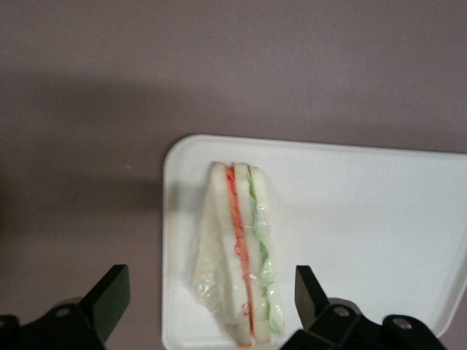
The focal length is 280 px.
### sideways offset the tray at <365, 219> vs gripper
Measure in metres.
My estimate is 0.159 metres right.

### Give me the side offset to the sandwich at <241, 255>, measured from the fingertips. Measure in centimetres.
That's 1.7 centimetres right.

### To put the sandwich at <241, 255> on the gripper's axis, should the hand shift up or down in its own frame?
Go down.

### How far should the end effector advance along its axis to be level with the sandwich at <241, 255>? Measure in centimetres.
Roughly 6.7 centimetres ahead of the tips.

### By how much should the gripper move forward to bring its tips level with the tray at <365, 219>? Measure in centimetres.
About 15.3 centimetres, forward only.

